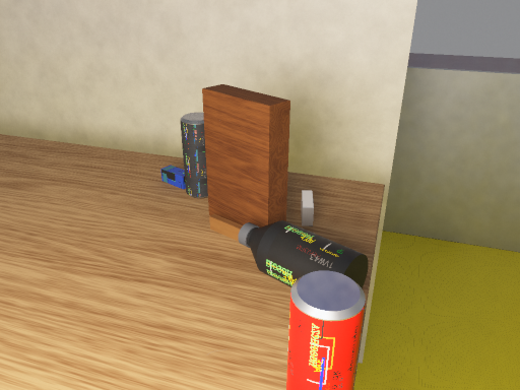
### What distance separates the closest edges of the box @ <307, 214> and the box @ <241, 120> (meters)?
about 0.038m

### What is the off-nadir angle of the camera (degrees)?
about 63 degrees

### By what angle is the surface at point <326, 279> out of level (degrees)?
about 0 degrees

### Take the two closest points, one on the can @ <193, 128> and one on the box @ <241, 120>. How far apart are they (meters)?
about 0.044m

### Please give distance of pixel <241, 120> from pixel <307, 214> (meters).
about 0.177m

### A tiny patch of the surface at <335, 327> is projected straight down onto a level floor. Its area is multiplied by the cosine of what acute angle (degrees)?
about 90 degrees

